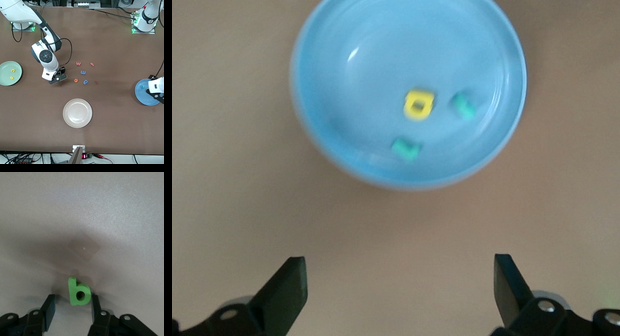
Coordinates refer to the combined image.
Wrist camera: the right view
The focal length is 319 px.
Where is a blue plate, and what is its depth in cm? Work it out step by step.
Pixel: (407, 16)
Edge pixels: (291, 77), (526, 77)
Span in pixels = 526 - 291 = 235 px
True span: about 19.5 cm
Depth = focal length * true span / span in pixels = 319 * 19.5 / 235 = 26.5 cm
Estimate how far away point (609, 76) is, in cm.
28.5
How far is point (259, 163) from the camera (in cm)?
33.7
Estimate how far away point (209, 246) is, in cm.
40.2
